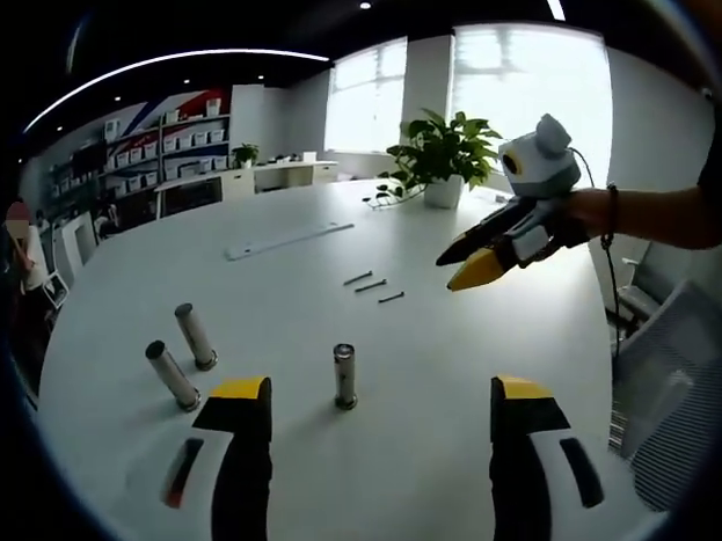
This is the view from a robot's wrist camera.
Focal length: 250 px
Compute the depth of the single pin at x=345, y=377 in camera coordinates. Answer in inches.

6.1 inches

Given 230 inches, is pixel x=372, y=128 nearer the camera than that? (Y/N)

Y

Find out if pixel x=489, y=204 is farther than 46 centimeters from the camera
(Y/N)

Y

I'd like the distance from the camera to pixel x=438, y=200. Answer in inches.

31.3 inches

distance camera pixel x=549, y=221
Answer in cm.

16.7 centimeters

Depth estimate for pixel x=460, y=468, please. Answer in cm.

12.1 centimeters

